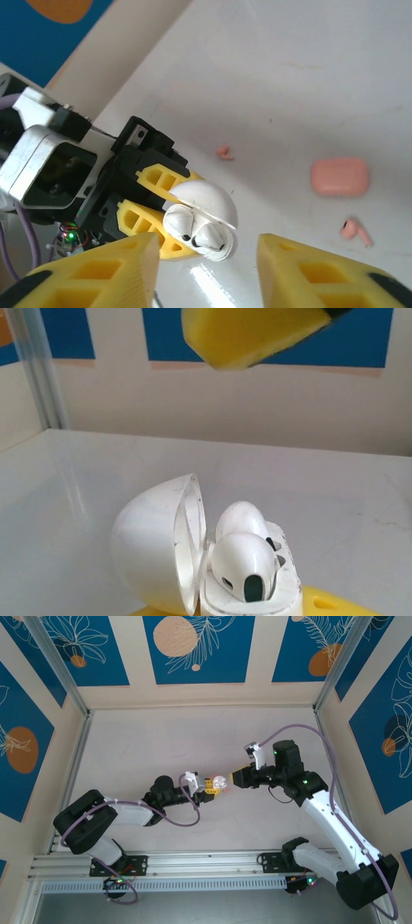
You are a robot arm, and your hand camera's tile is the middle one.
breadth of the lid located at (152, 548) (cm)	2.0
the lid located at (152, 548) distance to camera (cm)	6.4
